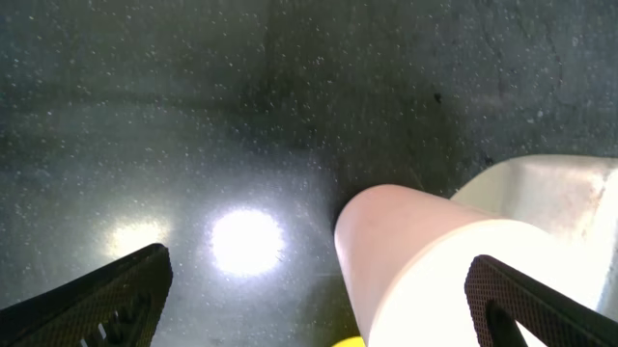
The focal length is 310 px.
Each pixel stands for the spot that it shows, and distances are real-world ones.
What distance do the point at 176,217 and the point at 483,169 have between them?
183 mm

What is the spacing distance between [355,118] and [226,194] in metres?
0.081

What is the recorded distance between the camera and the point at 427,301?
0.100m

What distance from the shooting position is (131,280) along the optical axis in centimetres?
7.9

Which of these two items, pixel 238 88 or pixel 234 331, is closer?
pixel 238 88

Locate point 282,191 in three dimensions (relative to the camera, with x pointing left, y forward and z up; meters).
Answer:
(0.011, 0.171, -0.009)

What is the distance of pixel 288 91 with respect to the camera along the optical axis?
161 mm

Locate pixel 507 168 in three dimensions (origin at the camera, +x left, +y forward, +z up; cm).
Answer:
(-13.1, 19.8, 0.4)

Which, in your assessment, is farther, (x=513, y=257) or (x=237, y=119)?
(x=237, y=119)

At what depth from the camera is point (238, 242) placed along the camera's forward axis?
0.171m

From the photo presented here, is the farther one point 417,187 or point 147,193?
point 417,187

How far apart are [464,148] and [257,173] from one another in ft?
0.413

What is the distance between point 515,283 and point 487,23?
0.160 m

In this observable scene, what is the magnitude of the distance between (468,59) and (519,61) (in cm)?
3.5

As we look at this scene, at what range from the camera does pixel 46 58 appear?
13.7 cm

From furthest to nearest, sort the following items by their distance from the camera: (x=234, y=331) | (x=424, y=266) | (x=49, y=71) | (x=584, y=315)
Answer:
(x=234, y=331), (x=49, y=71), (x=424, y=266), (x=584, y=315)

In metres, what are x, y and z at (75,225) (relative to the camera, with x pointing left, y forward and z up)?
(0.111, 0.153, -0.025)

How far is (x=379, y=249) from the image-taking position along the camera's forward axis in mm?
117

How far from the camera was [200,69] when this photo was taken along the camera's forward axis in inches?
5.92

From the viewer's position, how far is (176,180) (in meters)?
0.158

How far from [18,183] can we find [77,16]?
0.081 metres

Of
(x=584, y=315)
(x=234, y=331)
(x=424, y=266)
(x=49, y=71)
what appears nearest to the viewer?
(x=584, y=315)

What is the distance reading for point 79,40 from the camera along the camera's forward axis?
138 millimetres
